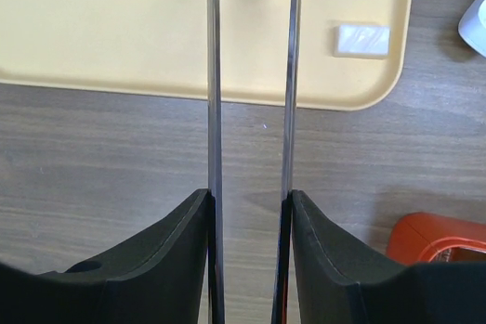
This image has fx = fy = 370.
For alignment with the yellow tray seen at (61, 15), is a rightward move of the end effector required? (yes/no) No.
How much more must the gripper move forward for its fingers to be level with the yellow tray seen at (61, 15)? Measure in millimetres. 159 millimeters.
